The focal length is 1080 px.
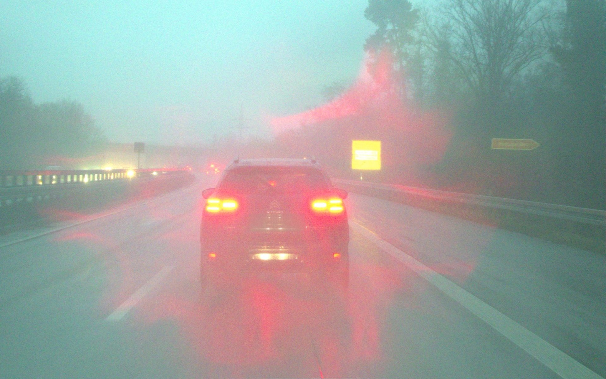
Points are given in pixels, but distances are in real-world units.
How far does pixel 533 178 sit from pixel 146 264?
956 inches

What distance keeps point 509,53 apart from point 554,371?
27.1m

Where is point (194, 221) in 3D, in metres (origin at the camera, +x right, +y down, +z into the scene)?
(-1.17, 0.39, 11.84)

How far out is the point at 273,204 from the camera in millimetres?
11810

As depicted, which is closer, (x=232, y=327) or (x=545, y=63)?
(x=232, y=327)

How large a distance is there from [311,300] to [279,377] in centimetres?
90

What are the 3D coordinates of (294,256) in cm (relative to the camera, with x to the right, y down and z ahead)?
(-8, 77, 1182)

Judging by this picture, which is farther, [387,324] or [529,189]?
[529,189]

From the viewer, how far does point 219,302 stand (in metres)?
11.8

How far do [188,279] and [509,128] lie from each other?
79.3 ft

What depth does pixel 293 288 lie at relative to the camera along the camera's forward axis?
38.5ft

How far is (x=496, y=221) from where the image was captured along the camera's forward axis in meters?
34.6

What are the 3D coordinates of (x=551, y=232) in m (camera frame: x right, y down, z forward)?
(7.96, 1.49, 34.36)

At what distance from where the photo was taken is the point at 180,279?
1183 centimetres

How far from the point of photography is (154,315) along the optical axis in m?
11.6

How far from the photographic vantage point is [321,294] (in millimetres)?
11830

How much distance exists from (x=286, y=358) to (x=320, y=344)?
0.40 metres

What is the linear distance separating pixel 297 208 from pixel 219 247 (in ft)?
3.12

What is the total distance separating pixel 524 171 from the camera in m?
34.4

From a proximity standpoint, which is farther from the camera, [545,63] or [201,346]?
[545,63]

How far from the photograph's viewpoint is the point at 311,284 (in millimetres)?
11855
